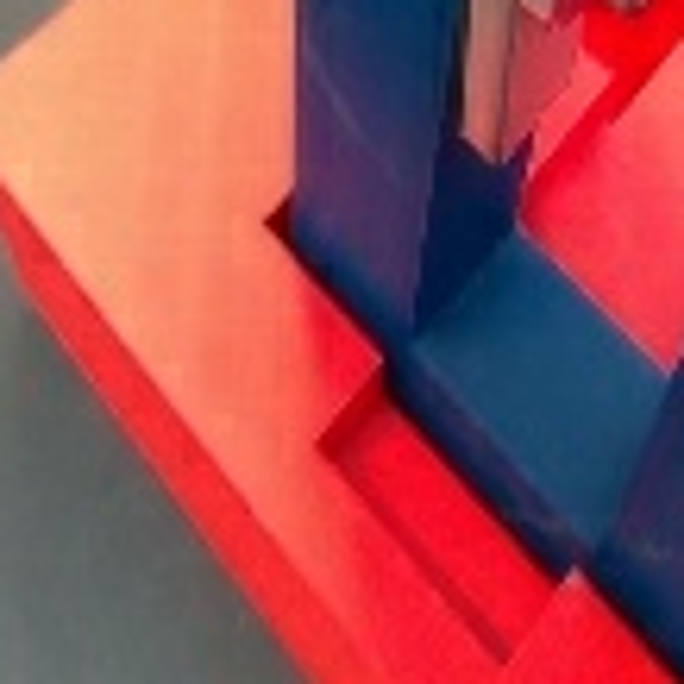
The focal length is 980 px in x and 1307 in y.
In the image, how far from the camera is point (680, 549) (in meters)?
0.140

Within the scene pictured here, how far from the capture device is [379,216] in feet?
0.521

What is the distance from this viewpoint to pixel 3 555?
21.9cm

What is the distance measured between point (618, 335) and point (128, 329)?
0.087 meters

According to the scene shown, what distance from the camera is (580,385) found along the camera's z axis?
0.168 m

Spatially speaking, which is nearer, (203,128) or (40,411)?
(203,128)

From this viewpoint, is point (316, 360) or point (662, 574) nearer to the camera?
point (662, 574)

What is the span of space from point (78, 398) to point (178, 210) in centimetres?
6.3

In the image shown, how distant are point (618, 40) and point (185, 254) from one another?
11.8 cm

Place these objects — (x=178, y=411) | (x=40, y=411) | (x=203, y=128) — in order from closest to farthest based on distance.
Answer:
(x=178, y=411), (x=203, y=128), (x=40, y=411)

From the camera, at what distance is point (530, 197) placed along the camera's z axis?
0.189 m

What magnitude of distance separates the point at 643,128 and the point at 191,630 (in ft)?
0.403

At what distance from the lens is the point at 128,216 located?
7.30 inches

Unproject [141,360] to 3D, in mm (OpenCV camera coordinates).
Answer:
(-35, 2, 174)

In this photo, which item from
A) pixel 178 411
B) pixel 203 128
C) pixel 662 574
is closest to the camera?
pixel 662 574

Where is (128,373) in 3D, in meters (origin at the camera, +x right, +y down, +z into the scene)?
(-0.041, 0.004, 0.191)

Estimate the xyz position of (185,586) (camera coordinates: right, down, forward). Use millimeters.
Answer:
(-33, 39, 214)

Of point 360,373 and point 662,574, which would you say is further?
point 360,373

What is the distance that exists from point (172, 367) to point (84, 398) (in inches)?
2.64

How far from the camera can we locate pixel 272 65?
0.199m

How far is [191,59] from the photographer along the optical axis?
0.657ft

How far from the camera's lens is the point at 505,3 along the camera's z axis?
0.115 m

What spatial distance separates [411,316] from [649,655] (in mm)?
54
